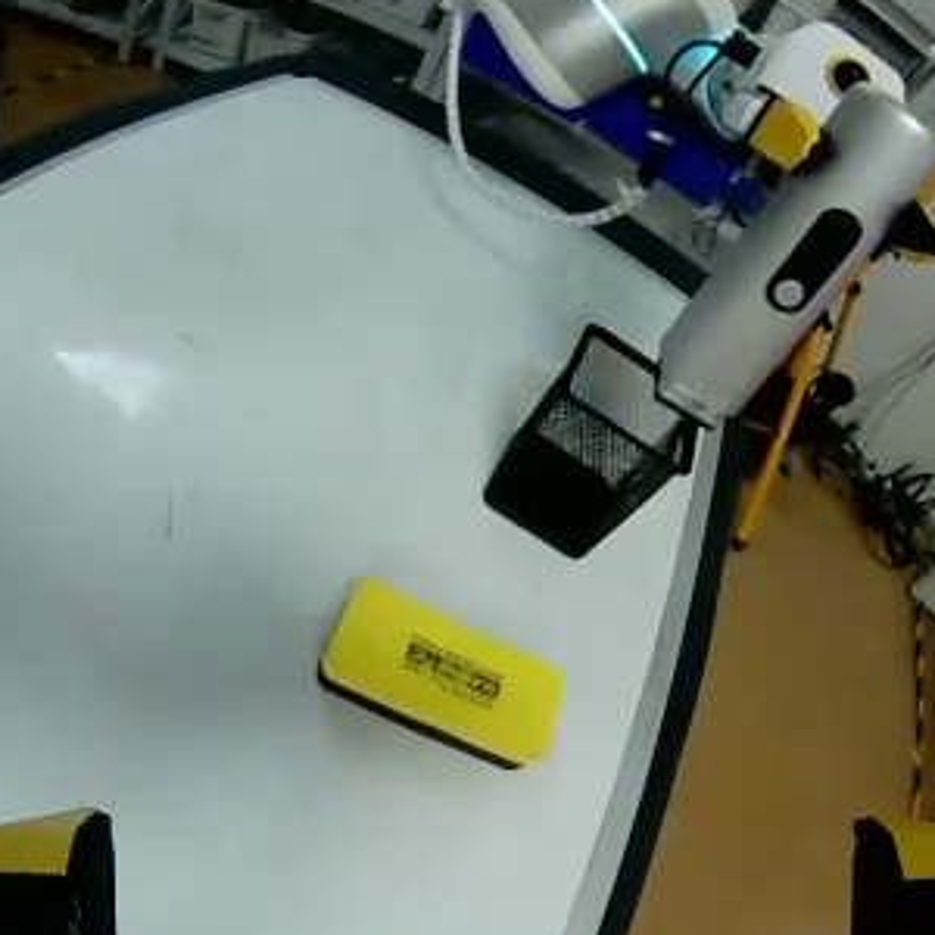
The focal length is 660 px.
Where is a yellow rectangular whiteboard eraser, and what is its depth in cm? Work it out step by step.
Location: (400, 659)
Edges: (338, 628), (554, 733)
Apparent size = sqrt((554 - 338)**2 + (733 - 628)**2) = 240 px
Real size ~ 10.7 cm
Depth = focal length * real size / apparent size = 660 * 10.7 / 240 = 29.4 cm
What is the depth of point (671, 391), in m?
0.309
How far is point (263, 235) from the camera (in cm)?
42.5
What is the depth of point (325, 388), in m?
0.375
